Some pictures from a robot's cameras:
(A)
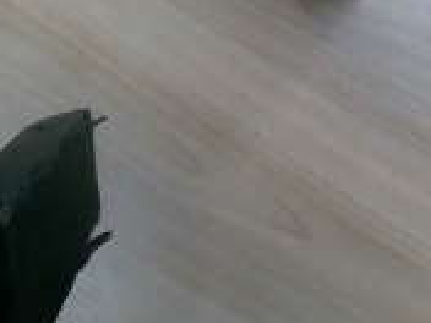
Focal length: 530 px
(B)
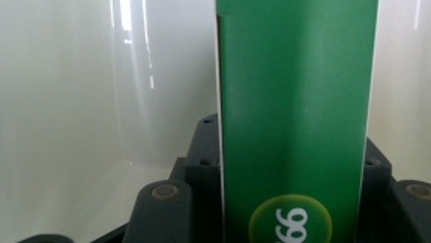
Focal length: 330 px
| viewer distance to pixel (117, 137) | 21.5 cm. |
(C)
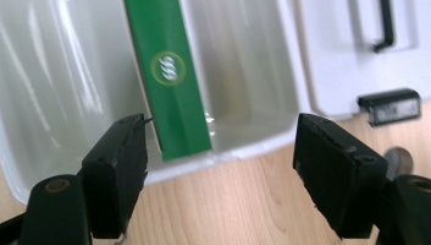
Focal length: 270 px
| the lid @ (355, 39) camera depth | 28.8 cm. |
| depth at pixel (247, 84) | 27.8 cm. |
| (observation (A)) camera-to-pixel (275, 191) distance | 20.4 cm. |
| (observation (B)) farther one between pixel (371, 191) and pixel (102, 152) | Pixel (102, 152). |
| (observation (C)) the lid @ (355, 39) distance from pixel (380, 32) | 3.1 cm. |
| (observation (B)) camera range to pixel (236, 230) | 7.1 cm. |
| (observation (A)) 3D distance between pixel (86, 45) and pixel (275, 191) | 8.9 cm. |
